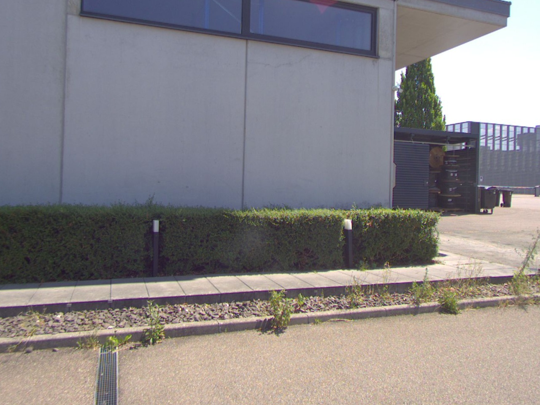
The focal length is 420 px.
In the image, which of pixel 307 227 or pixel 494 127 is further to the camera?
pixel 494 127

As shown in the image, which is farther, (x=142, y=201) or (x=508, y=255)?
(x=508, y=255)

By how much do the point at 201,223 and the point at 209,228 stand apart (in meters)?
0.12

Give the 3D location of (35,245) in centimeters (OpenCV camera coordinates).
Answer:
(-292, 51, 507)

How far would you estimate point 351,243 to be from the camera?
6580mm

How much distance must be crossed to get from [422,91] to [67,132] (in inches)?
854

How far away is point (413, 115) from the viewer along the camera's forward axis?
24.0m

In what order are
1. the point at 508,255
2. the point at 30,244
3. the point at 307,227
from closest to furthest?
the point at 30,244, the point at 307,227, the point at 508,255

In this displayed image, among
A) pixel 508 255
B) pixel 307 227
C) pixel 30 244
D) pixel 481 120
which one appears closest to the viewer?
pixel 30 244

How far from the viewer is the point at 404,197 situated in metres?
18.2

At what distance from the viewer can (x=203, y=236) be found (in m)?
5.75

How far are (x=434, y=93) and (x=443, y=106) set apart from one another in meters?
1.02

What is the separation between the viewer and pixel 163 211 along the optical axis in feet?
18.5

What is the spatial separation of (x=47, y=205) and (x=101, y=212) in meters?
0.68

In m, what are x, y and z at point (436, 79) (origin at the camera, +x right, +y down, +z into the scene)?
(9.57, -6.86, 24.53)

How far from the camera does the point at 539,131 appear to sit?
195 ft

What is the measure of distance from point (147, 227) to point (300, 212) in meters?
2.28

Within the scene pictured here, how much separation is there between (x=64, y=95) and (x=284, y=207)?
374 cm

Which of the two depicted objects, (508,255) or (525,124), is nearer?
(508,255)

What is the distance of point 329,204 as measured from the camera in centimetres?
783

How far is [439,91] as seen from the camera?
24.7m

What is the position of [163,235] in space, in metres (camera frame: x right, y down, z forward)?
(-1.46, 0.43, 5.68)

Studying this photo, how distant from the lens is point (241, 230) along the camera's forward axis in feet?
19.5
